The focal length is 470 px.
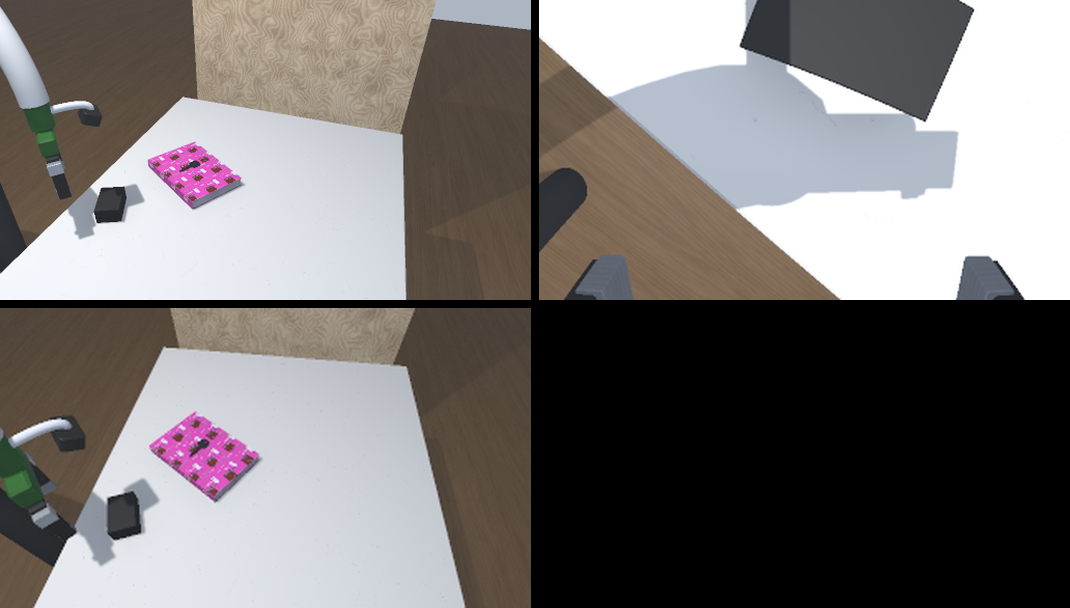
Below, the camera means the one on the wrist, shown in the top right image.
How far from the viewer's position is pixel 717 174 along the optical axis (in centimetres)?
20.3

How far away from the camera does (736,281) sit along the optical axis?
0.954 m

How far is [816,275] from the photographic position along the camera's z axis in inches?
8.68

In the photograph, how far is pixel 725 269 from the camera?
94.5 centimetres

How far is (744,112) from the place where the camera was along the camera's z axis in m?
0.198

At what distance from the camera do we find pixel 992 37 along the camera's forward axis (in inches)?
7.86
